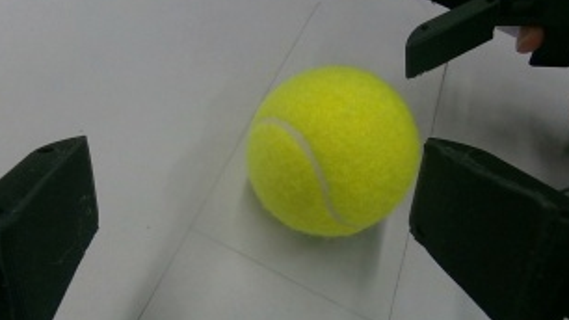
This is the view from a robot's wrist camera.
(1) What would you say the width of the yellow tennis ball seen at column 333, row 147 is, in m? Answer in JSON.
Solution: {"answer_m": 0.062}
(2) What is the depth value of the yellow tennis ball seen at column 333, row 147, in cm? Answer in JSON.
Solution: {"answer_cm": 13.2}
